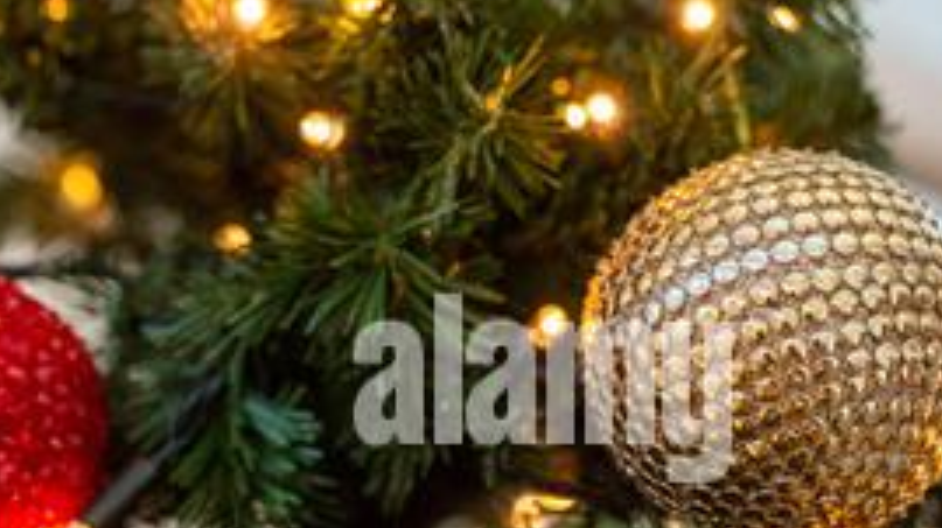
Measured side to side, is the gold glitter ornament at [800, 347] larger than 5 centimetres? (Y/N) Y
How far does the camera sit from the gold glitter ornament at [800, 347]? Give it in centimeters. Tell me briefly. Depth: 44.7 centimetres.
